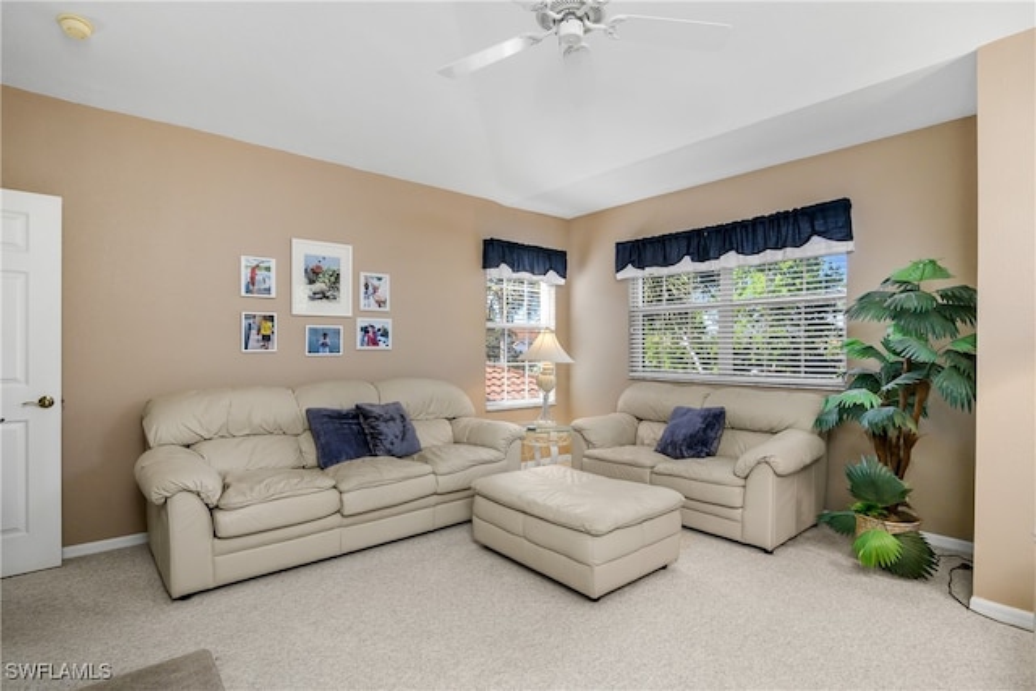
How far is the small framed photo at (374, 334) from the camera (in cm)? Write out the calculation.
Edge pixels: (356, 334), (391, 334)
Actual size ≈ 29.2 cm
Apparent size = 391 - 356 = 35 px
Focal length ≈ 530 px
Depth = focal length · actual size / apparent size = 530 · 29.2 / 35 = 442.2 cm
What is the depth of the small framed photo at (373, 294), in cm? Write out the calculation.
Edge pixels: (375, 272), (375, 311)
Actual size ≈ 32.5 cm
Apparent size = 311 - 272 = 39 px
Depth = focal length · actual size / apparent size = 530 · 32.5 / 39 = 441.7 cm
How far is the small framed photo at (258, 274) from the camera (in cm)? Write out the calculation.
Edge pixels: (257, 256), (257, 297)
Actual size ≈ 29.9 cm
Apparent size = 297 - 256 = 41 px
Depth = focal length · actual size / apparent size = 530 · 29.9 / 41 = 386.5 cm
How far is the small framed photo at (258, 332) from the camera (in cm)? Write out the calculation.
Edge pixels: (258, 312), (258, 352)
Actual size ≈ 29.0 cm
Apparent size = 352 - 312 = 40 px
Depth = focal length · actual size / apparent size = 530 · 29.0 / 40 = 384.2 cm
